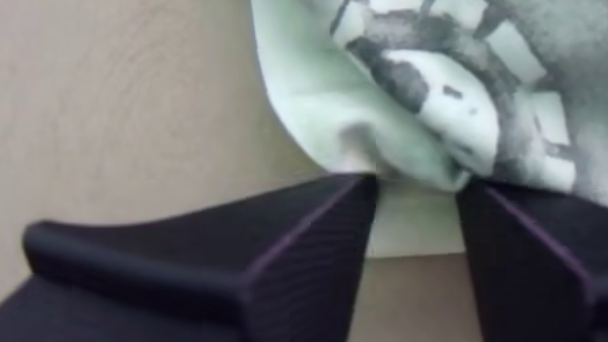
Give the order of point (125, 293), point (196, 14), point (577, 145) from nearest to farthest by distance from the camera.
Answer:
point (125, 293) → point (577, 145) → point (196, 14)

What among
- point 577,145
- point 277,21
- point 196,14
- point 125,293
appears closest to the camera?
point 125,293

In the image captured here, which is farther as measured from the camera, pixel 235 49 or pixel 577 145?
pixel 235 49

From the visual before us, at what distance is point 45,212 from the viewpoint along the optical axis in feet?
0.585

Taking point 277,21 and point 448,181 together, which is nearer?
point 448,181

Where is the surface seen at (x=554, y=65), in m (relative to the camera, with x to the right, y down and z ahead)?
(0.043, -0.017, 0.071)

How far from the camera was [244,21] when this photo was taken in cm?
14.2

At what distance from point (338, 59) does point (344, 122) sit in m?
0.015

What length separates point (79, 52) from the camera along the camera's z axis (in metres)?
0.167

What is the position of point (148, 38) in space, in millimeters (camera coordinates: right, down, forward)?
(-57, -43, 155)

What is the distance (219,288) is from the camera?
0.044 meters

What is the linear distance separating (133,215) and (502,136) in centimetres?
12.9

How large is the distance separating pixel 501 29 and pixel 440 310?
3.33 inches

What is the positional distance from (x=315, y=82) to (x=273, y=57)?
0.016 metres

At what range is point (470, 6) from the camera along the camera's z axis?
78 mm

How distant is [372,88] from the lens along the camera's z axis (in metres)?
0.100

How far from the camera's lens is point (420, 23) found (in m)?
0.084

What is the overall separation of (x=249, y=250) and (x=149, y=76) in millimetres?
118

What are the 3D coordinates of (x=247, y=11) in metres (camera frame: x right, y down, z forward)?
(-0.019, -0.049, 0.141)

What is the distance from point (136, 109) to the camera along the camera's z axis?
0.517 ft

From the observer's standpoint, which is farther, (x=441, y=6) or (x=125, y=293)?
(x=441, y=6)

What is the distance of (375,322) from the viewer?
13.4 cm
